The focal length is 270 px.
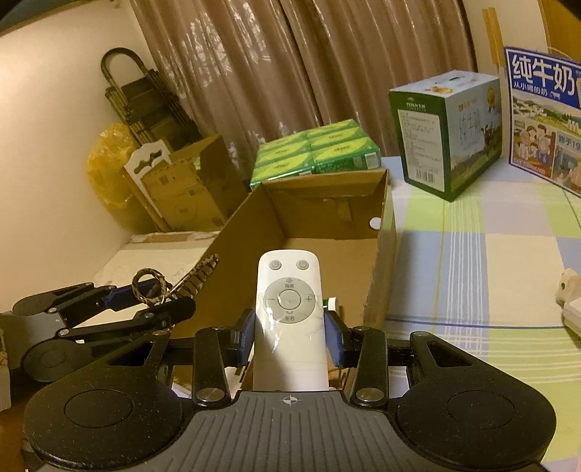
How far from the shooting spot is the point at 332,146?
544 millimetres

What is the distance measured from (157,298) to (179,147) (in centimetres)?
177.4

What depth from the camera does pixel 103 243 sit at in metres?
1.356

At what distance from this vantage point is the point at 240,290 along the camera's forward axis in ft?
1.321

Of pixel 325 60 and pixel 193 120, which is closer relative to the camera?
pixel 325 60

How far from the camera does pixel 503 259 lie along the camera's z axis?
31.7cm

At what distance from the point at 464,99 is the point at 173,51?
5.996ft

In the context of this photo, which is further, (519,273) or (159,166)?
(159,166)

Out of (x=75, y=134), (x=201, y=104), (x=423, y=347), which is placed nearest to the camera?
(x=423, y=347)

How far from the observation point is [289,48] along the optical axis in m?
1.137

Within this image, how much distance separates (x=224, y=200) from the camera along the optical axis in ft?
4.045

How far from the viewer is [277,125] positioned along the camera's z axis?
1543 millimetres

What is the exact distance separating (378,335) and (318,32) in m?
1.470

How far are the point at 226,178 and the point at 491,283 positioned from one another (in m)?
1.175

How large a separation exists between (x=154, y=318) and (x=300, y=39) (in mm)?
1409

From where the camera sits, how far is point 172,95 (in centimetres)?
159.7

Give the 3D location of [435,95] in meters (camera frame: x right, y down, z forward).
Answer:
(0.228, -0.245, 0.330)

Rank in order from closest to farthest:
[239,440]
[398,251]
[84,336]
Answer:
1. [239,440]
2. [84,336]
3. [398,251]

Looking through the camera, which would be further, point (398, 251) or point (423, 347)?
point (398, 251)

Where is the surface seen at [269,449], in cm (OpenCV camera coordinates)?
(-0.4, 3.8, 4.1)

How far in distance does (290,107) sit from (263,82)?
0.222 m

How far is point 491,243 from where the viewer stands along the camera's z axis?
1.135 feet

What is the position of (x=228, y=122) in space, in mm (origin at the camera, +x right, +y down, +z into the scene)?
(-408, -852, 1629)
